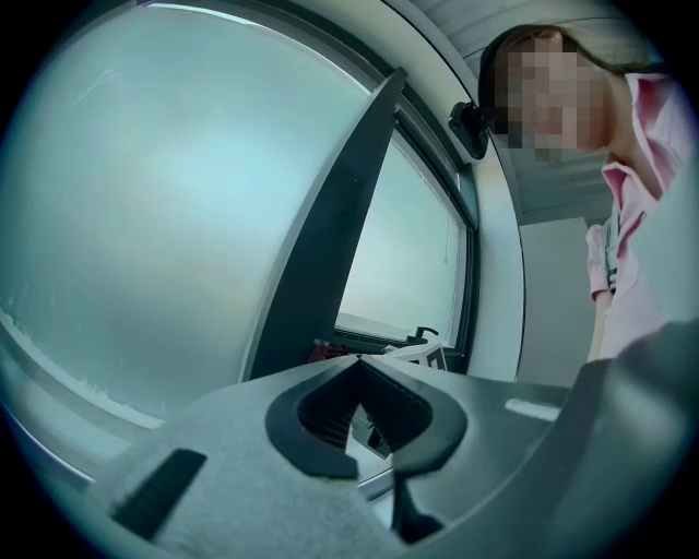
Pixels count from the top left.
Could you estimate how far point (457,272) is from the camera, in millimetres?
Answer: Approx. 870 mm
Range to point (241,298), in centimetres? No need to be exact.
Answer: Approx. 21 cm
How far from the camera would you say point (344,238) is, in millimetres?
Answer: Approx. 272 mm
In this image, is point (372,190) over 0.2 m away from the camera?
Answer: Yes
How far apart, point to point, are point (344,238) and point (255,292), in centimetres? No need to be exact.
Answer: Approx. 16 cm
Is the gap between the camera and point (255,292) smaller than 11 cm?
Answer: No
